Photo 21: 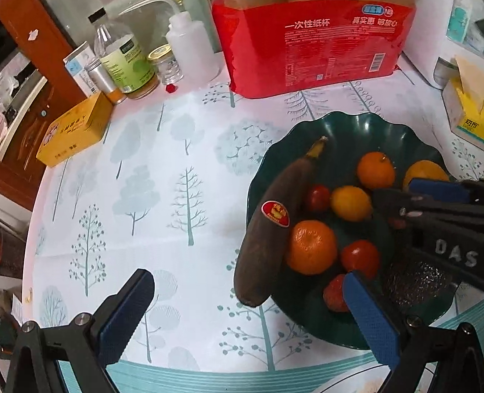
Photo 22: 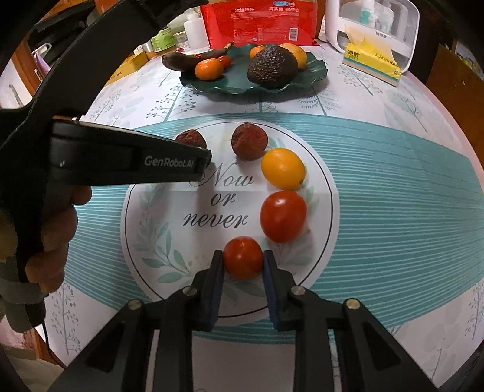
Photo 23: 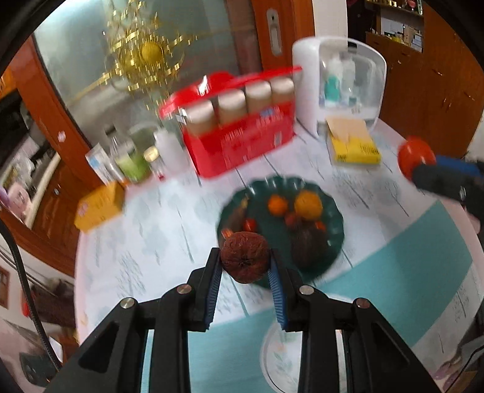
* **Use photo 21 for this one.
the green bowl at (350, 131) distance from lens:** 22.7 cm.
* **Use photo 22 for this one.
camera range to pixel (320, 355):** 4.1 cm.
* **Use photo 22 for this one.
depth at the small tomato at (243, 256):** 10.8 cm.
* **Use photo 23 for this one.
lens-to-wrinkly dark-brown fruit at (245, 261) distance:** 10.5 cm.
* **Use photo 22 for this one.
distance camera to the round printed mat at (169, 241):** 14.2 cm.
